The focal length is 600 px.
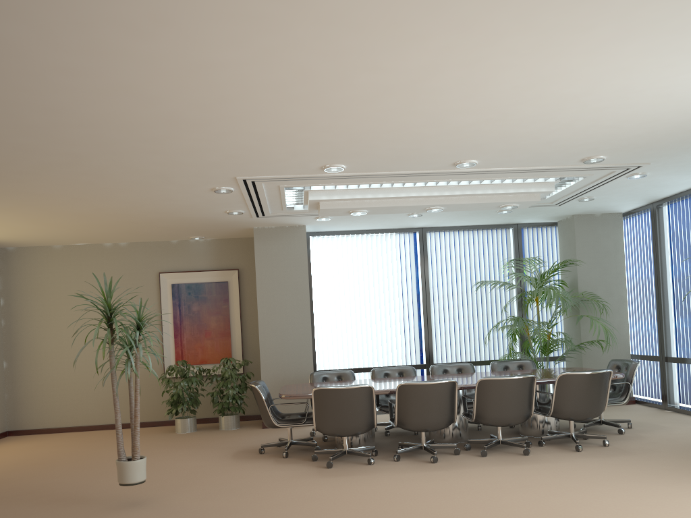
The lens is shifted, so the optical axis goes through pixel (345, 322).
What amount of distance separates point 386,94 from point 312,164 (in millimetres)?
1733

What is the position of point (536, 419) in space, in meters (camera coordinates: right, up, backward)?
(2.31, -1.18, -7.21)

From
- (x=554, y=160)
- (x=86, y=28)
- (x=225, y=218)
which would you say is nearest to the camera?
(x=86, y=28)

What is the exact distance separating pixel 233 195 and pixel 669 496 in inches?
207

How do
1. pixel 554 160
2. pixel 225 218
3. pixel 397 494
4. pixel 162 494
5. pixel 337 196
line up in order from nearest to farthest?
pixel 397 494, pixel 162 494, pixel 554 160, pixel 337 196, pixel 225 218

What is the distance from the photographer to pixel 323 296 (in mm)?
9836

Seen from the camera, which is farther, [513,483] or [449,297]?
[449,297]

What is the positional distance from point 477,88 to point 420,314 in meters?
6.08

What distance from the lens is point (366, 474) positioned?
19.1ft

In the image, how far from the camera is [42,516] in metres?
5.00

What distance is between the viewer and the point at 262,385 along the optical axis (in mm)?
7256

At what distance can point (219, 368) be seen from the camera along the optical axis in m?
9.40

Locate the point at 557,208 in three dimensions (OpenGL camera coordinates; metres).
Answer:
(3.11, 1.68, -8.74)

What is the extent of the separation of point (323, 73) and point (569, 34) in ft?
4.77

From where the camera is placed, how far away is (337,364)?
9865mm

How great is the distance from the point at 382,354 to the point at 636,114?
5.79 m

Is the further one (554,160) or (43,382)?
(43,382)

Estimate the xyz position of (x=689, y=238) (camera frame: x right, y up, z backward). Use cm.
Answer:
(473, 115, -817)

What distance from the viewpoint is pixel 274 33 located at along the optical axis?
3.19 meters

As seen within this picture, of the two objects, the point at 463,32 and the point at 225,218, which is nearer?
the point at 463,32

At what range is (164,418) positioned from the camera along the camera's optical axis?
9764 millimetres

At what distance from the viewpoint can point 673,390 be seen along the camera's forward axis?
340 inches

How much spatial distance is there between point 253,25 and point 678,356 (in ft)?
25.4
